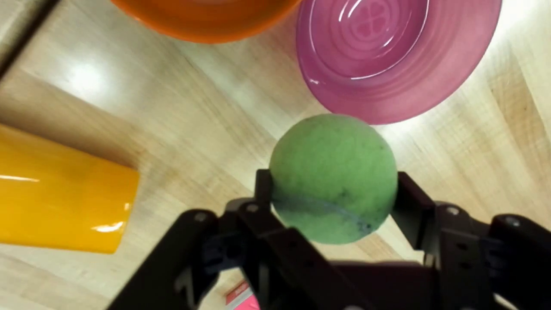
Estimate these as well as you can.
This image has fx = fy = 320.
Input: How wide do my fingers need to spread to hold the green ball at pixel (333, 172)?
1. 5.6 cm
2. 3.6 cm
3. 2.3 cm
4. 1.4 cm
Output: 1. 5.6 cm
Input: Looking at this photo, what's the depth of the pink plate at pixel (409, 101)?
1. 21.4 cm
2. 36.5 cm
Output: 1. 21.4 cm
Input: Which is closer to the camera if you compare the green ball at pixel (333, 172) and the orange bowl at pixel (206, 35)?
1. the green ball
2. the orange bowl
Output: 1. the green ball
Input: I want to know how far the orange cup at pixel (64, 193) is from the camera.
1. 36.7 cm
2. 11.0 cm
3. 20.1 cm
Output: 3. 20.1 cm
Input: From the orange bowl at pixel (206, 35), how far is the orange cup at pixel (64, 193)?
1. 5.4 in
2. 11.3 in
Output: 1. 5.4 in
